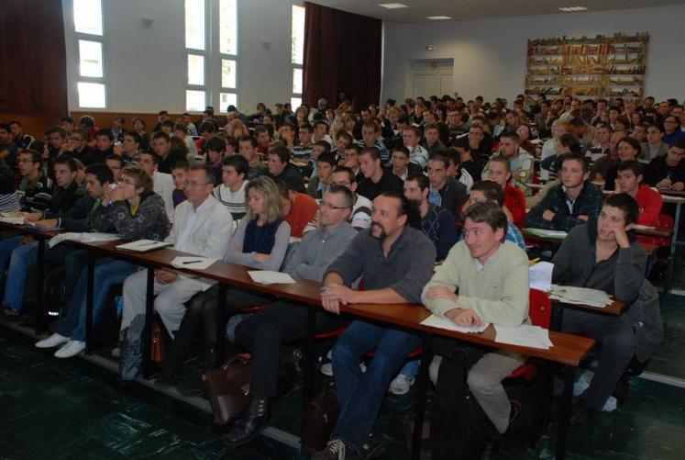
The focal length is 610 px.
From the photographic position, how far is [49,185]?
5.47 meters

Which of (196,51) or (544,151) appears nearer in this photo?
(544,151)

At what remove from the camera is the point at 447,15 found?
17.1m

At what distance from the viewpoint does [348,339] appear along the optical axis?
9.48ft

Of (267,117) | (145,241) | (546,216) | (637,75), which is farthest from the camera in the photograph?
(637,75)

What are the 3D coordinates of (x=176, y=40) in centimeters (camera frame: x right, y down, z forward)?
(-365, -415, 1347)

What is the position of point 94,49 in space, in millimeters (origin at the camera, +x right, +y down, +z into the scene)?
(-4914, -3585, 12156)

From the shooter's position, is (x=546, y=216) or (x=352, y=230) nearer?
(x=352, y=230)

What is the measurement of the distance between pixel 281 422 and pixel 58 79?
10713mm

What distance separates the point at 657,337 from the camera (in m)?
3.15

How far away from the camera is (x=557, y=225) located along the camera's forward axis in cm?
450

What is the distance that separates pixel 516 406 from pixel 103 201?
10.1 ft

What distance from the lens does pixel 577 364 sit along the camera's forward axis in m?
2.13

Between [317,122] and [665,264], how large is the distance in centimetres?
530

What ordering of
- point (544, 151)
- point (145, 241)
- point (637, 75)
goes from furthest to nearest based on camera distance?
point (637, 75), point (544, 151), point (145, 241)

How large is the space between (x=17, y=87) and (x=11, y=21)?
3.82 feet

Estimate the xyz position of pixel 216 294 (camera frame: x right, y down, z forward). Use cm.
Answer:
(-70, 36, 343)

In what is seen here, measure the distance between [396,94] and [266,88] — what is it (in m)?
5.38

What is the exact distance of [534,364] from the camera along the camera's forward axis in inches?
114

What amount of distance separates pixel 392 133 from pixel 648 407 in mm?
8278

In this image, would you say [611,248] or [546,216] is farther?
[546,216]

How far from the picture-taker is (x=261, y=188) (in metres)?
3.74

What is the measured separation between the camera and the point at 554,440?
294 cm
